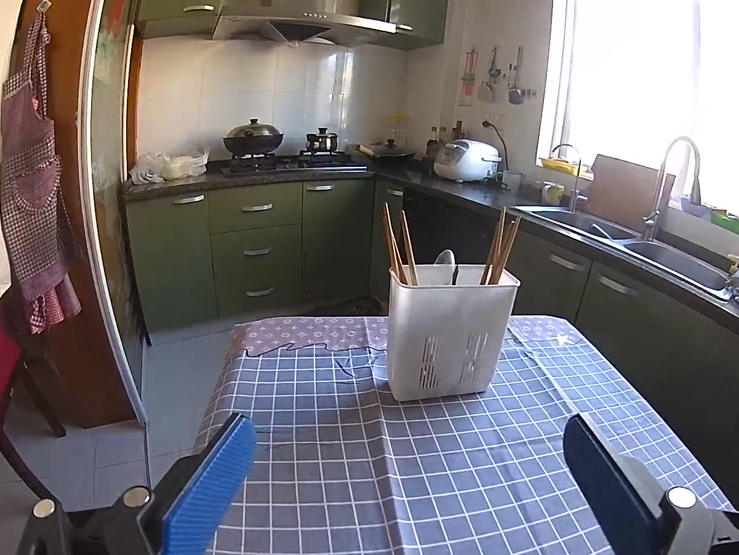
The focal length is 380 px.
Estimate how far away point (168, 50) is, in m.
1.365
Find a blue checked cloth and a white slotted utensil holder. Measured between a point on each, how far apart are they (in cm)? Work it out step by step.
Blue checked cloth: at (411, 526), depth ≈ 30.1 cm
White slotted utensil holder: at (453, 334), depth ≈ 42.3 cm
Gap across the image ≈ 17.3 cm
Depth gap = 42.3 - 30.1 = 12.2 cm
Total distance = √(gap across the image² + depth gap²) = √(17.3² + 12.2²) = 21.2 cm
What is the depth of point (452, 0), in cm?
170.9
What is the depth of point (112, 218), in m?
1.119
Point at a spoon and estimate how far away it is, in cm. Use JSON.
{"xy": [443, 264], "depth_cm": 44.3}
